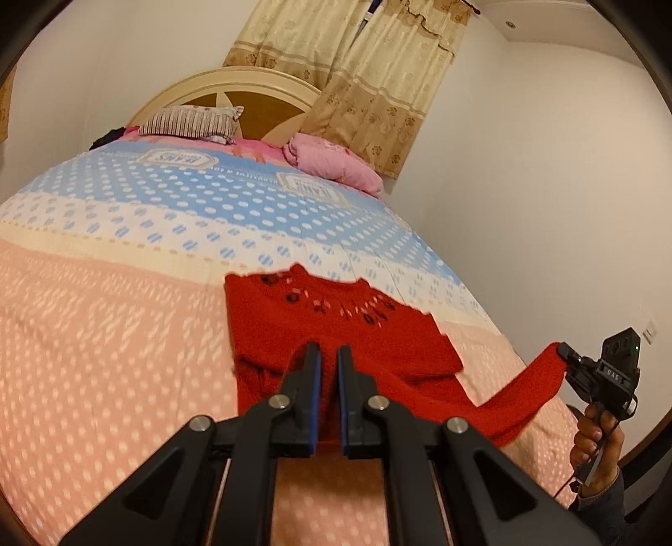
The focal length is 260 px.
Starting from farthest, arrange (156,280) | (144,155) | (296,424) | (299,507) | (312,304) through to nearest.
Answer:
(144,155)
(312,304)
(156,280)
(299,507)
(296,424)

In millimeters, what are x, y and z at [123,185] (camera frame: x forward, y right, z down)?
(472, -532, -270)

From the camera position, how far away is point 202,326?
295 mm

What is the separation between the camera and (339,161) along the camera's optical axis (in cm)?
126.3

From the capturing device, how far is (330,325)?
0.381 metres

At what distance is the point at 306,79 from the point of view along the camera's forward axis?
1.289m

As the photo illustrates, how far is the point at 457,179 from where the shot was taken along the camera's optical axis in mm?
1818

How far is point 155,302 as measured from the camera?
11.26 inches

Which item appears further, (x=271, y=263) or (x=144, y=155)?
(x=144, y=155)

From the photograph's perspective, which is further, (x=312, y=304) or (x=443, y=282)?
(x=443, y=282)

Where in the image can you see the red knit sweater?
(336, 332)

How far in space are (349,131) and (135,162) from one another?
1365 mm

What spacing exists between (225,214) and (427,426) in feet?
1.919

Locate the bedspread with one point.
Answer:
(105, 336)

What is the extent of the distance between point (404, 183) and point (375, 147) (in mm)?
442

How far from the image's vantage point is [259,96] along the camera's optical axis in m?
1.269

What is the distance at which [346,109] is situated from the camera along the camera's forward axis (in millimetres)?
1421

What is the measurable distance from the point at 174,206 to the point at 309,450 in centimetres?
57.9

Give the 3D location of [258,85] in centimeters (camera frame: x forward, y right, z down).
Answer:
(121.9, -44.2, -129.4)
